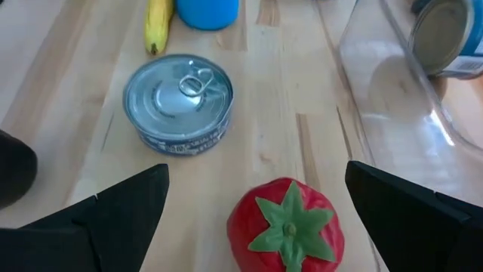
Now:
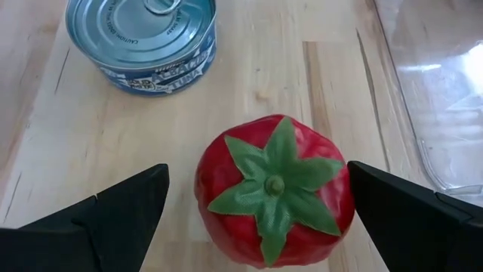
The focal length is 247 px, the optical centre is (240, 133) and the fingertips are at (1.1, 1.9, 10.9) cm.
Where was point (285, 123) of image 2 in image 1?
[293, 185]
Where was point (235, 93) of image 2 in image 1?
[245, 155]
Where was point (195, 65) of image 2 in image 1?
[216, 134]
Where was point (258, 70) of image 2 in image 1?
[262, 137]
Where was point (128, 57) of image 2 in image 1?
[167, 129]
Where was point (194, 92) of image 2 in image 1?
[213, 154]
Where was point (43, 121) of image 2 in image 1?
[92, 174]
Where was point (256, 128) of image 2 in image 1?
[274, 189]
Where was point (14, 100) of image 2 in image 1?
[69, 157]
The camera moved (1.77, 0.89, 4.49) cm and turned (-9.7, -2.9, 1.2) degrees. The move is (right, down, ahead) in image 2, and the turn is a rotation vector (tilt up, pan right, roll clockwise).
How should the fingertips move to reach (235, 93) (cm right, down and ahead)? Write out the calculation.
Match in image 1: (245, 155)
Lens distortion: small
Without the rotation = (245, 155) rotated by (9.7, 2.9, -1.2) degrees = (258, 113)
Shift in x = 258 − 235 = 23 px
Pixels from centre = 258 − 240 = 18 px
Depth = (focal length × move right − pixels from centre × move ahead) / shift = (247 × 1.77 − 18 × 4.49) / 23 = (437.19 − 80.82) / 23 = 356.37 / 23 = 15.5 cm
Right of the camera = (x − centre x) × depth / focal length = (235 − 240) × 15.5 / 247 = -0.3 cm
Down from the camera = (y − centre y) × depth / focal length = (93 − 133) × 15.5 / 247 = -2.5 cm
Offset = (right, down, depth) − fingertips = (-0.3, -2.5, 15.5) − (1.1, 1.9, 10.9) = (-1.4, -4.4, 4.6) cm
Between the fingers? no
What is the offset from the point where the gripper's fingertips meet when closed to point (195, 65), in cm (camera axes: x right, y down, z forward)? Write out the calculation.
Match in image 1: (216, 134)
Lens distortion: small
Without the rotation = (216, 134) rotated by (9.7, 2.9, -1.2) degrees = (228, 92)
Shift in x = 228 − 195 = 33 px
Pixels from centre = 228 − 240 = -12 px
Depth = (focal length × move right − pixels from centre × move ahead) / shift = (247 × 1.77 − (-12) × 4.49) / 33 = (437.19 − (-53.88)) / 33 = 491.07 / 33 = 14.9 cm
Right of the camera = (x − centre x) × depth / focal length = (195 − 240) × 14.9 / 247 = -2.7 cm
Down from the camera = (y − centre y) × depth / focal length = (65 − 133) × 14.9 / 247 = -4.1 cm
Offset = (right, down, depth) − fingertips = (-2.7, -4.1, 14.9) − (1.1, 1.9, 10.9) = (-3.8, -6.0, 4.0) cm
Between the fingers? no
